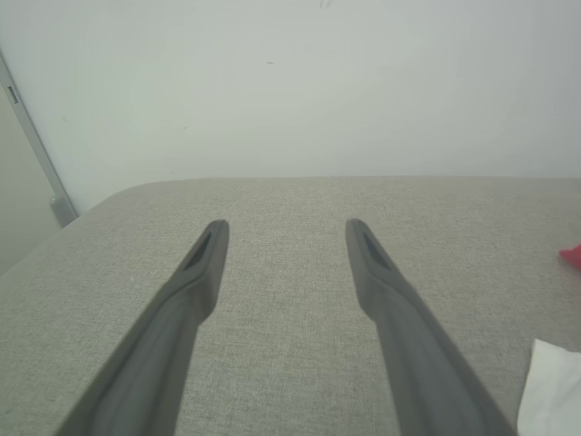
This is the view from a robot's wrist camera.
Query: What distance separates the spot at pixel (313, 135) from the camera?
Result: about 63.5 cm
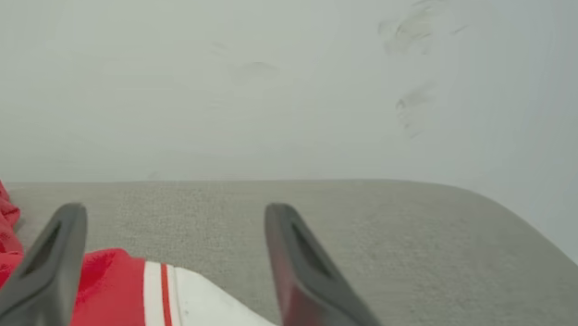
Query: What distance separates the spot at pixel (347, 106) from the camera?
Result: about 64.7 cm
